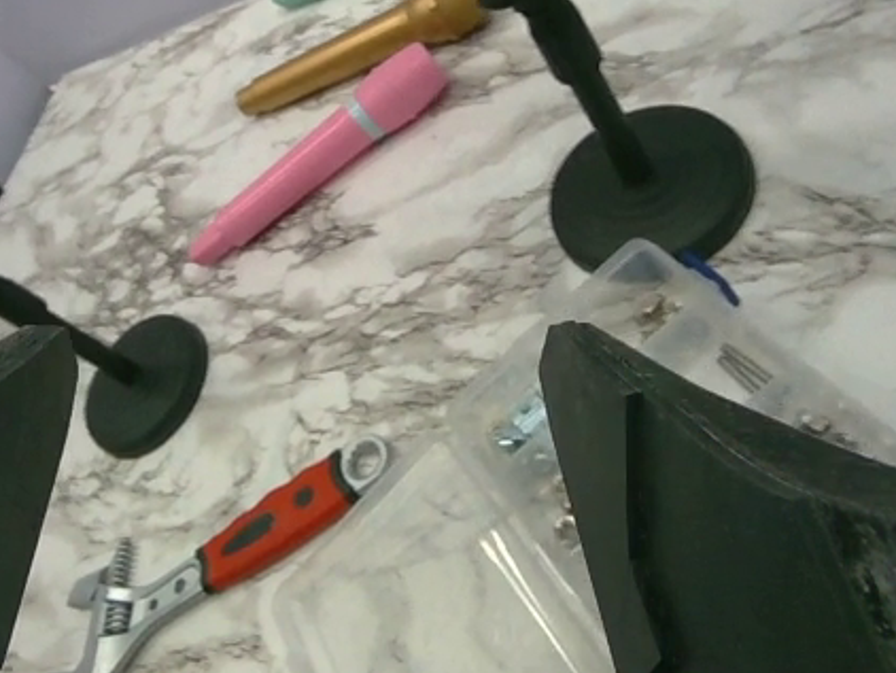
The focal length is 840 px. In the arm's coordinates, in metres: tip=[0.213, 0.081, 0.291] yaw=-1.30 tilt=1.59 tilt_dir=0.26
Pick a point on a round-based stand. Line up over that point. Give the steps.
Round-based stand: at (691, 206)
Going straight down, the gripper lands at: (710, 671)
Error right in the image ≈ 0.055 m, ignoring height (the point only appears left of the landing spot because of the viewpoint)
Error up in the image ≈ 0.208 m
Image right, in the arm's axes = (cos(yaw), sin(yaw)) = (cos(-1.30), sin(-1.30)) = (0.267, -0.964)
Image up, in the arm's axes = (-sin(yaw), cos(yaw)) = (0.964, 0.267)
Move = error right · image right + error up · image up = 0.055 · (0.267, -0.964) + 0.208 · (0.964, 0.267) = (0.215, 0.003) m
New position = tip + move = (0.213, 0.081) + (0.215, 0.003) = (0.428, 0.084) m
Length of the move = √(0.215² + 0.003²) = 0.215 m
Lined up already (within 0.02 m)? 0.215 ≥ 0.02, so no
